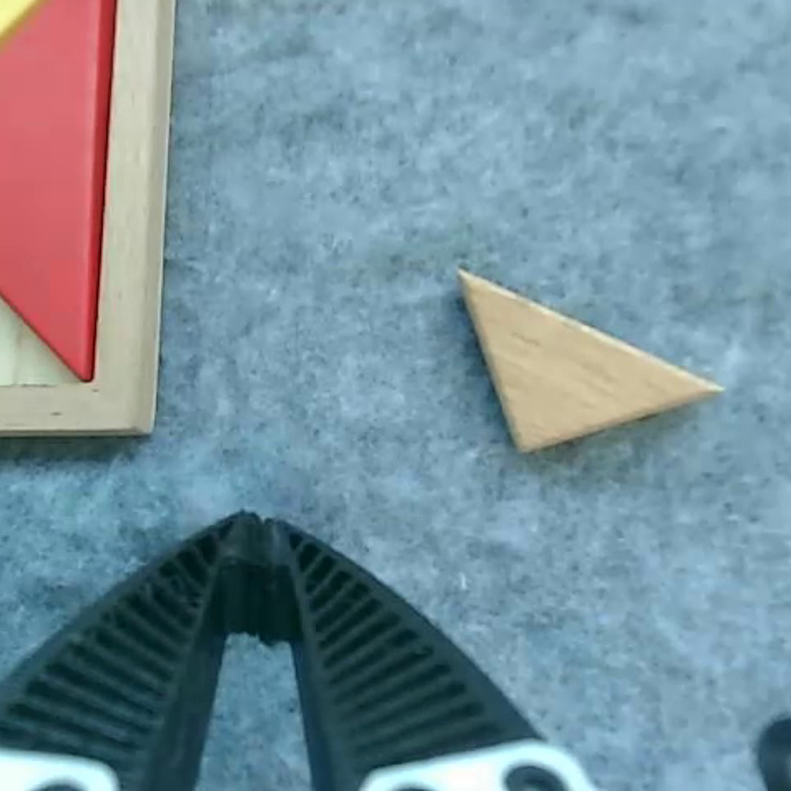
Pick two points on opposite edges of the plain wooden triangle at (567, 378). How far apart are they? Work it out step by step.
Actual size: about 2.2 cm
Endpoints: (536, 449), (591, 327)
Size in pixels = sqrt((591 - 536)^2 + (449 - 327)^2) = 134 px
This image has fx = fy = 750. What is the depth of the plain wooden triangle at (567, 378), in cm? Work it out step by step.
Depth = focal length * actual size / size in pixels = 750 * 2.2 / 134 = 12.3 cm
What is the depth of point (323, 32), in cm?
15.6
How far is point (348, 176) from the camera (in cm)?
14.8
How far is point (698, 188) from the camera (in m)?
0.134
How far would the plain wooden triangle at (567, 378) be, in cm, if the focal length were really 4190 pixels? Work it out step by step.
Depth = focal length * actual size / size in pixels = 4190 * 2.2 / 134 = 68.8 cm
